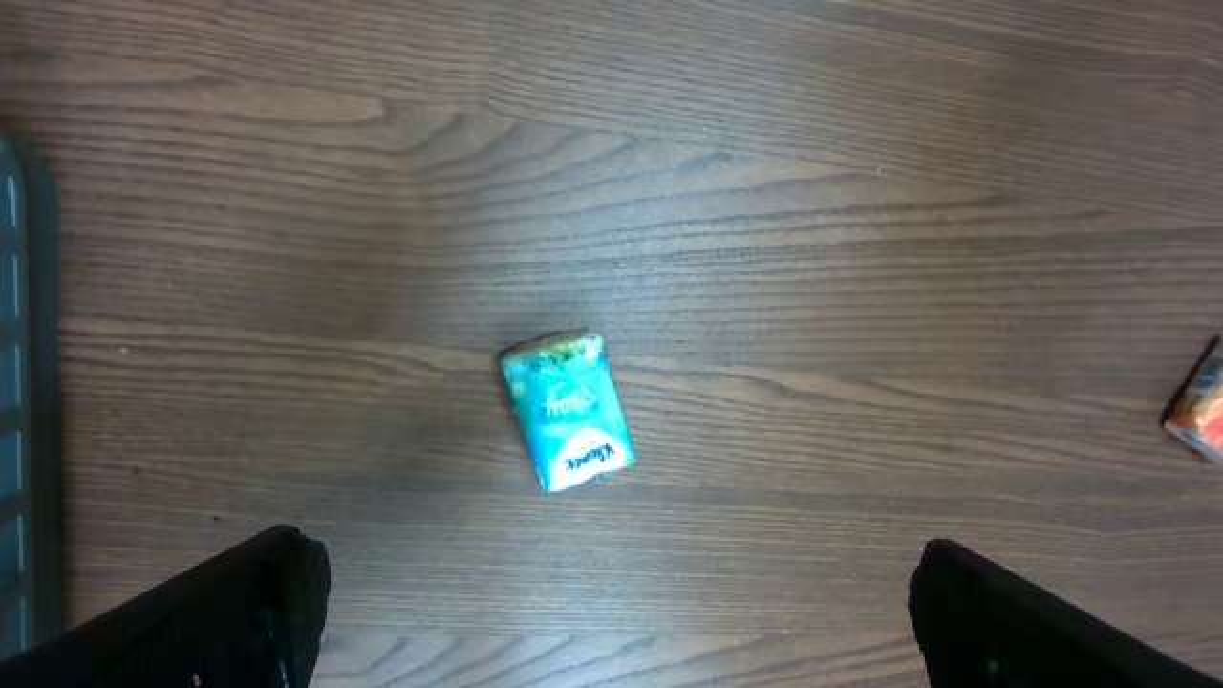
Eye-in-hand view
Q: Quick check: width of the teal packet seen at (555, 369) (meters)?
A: ~0.051 m.
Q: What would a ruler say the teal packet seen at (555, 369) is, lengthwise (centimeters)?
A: ~7.6 cm.
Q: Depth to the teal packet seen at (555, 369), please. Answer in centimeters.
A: ~30.9 cm.
